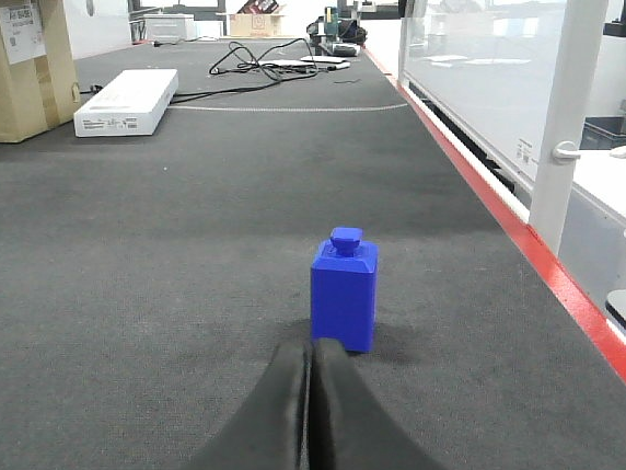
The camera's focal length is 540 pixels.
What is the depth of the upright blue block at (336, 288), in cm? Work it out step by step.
Actual span ≈ 4.6 cm
Endpoints: (311, 287), (375, 291)
Apparent span = √((375 − 311)² + (291 − 287)²) = 64 px
Distance = focal length × actual span / apparent span = 540 × 4.6 / 64 = 38.8 cm
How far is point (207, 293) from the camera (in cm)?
49.6
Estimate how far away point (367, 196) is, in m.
0.730
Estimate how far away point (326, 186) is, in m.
0.769
